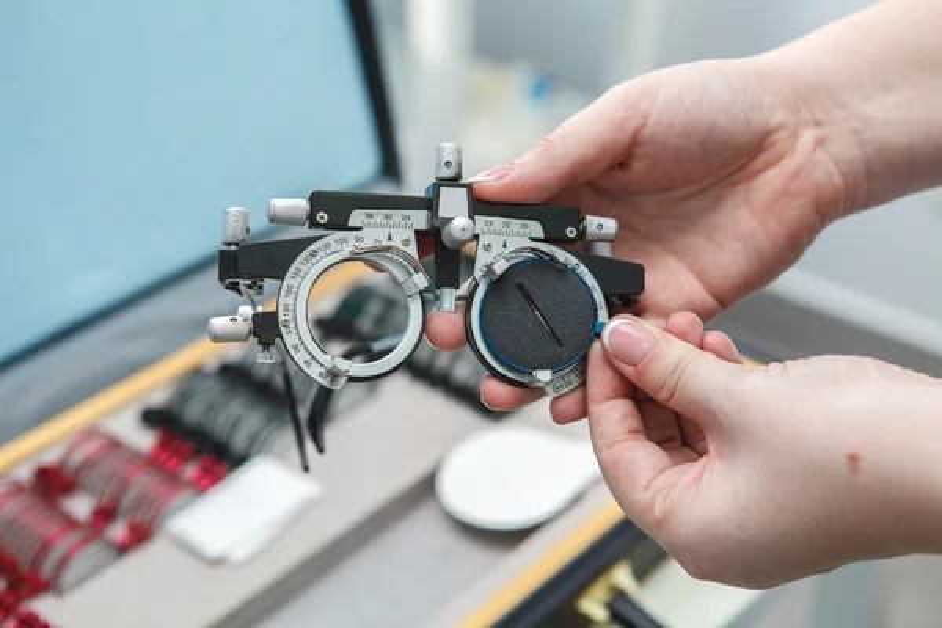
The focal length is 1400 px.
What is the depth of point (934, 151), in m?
0.516
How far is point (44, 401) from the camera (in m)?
0.588
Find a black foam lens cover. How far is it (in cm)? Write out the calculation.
Location: (539, 316)
Opposite edges: (481, 316), (595, 316)
Span in pixels = 595 - 481 = 114 px
Real span ~ 3.6 cm
Distance = focal length * real span / span in pixels = 1400 * 3.6 / 114 = 44.2 cm
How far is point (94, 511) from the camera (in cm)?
54.9
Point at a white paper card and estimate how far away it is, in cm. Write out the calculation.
Location: (244, 511)
Opposite edges: (179, 544), (311, 478)
Span in pixels = sqrt((311 - 179)**2 + (544 - 478)**2) = 148 px
Real span ~ 5.7 cm
Distance = focal length * real span / span in pixels = 1400 * 5.7 / 148 = 53.9 cm
